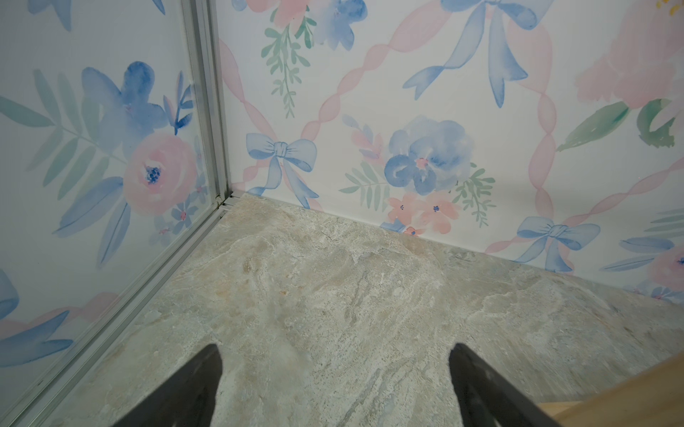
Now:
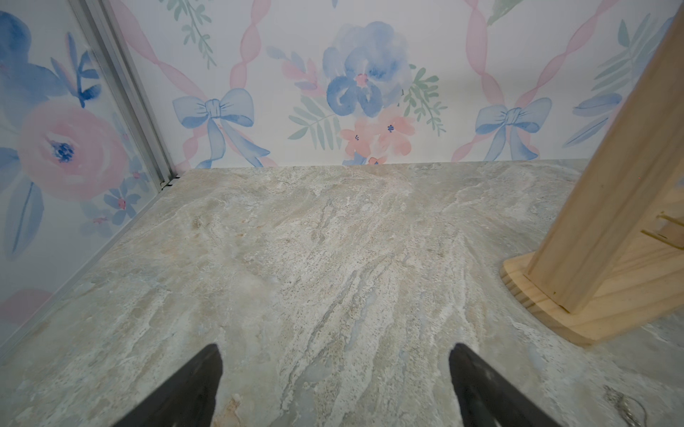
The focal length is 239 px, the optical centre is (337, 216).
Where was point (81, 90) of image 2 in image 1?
[178, 120]
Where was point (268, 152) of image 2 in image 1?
[317, 196]
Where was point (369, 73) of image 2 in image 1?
[430, 159]
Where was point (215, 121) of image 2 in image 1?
[278, 159]
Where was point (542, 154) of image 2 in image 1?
[576, 270]
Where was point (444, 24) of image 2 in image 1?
[516, 139]
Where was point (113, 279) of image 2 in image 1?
[175, 312]
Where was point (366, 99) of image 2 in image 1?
[420, 179]
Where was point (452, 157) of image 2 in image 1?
[487, 248]
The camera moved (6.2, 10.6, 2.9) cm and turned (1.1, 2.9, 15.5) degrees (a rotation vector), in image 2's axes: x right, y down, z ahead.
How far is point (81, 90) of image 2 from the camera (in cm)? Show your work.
In image 1: (178, 120)
Lens distortion: small
With the camera's turn undone = (178, 120) rotated by (-1.1, -2.9, -15.5) degrees = (141, 171)
Parallax in y = 171 - 90 = 81 px
Pixels from centre = 171 - 216 = -45 px
Depth = (focal length × move down - pixels from centre × move ahead) / parallax = (239 × 10.6 - (-45) × 2.9) / 81 = (2533.4 - (-130.5)) / 81 = 2663.9 / 81 = 32.9 cm
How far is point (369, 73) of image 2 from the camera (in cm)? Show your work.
In image 1: (430, 159)
Lens distortion: small, but non-square pixels can throw off triangulation
Estimated depth ≈ 41.8 cm
